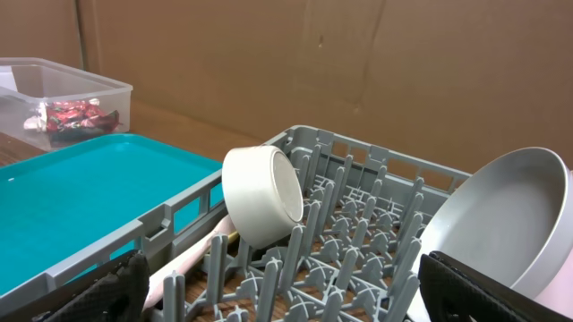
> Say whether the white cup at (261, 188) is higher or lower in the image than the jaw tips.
Higher.
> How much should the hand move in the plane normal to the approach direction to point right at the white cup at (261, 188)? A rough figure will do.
22 mm left / 70 mm down.
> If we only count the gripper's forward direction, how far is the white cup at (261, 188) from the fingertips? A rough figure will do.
171 mm.
